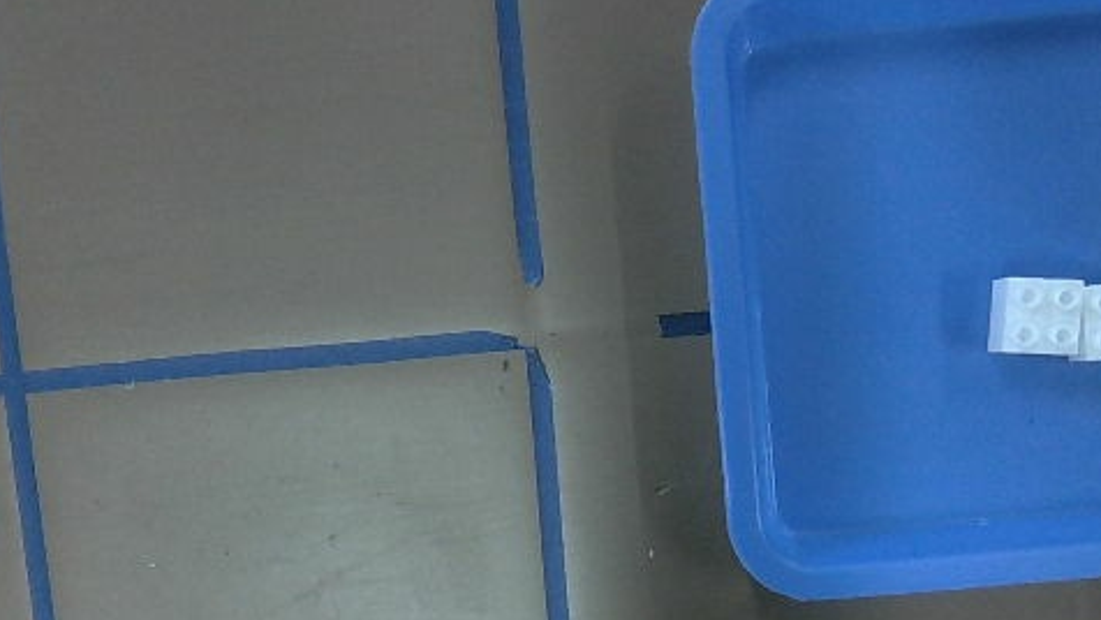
Q1. Would the blue tray at [933, 123] have to shift to the right or to the left to be centred horizontally in the shot? Return JSON.
A1. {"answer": "left"}

Q2. Judging by the image, which way, down or up, should the blue tray at [933, 123] go to reach the block at [1035, 311]? Return JSON.
A2. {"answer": "down"}

Q3. Would moving the block at [1035, 311] left or right bring it to the horizontal centre of the image? Return JSON.
A3. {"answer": "left"}

Q4. Does the block at [1035, 311] come in wider than 7 cm? Return JSON.
A4. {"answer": false}

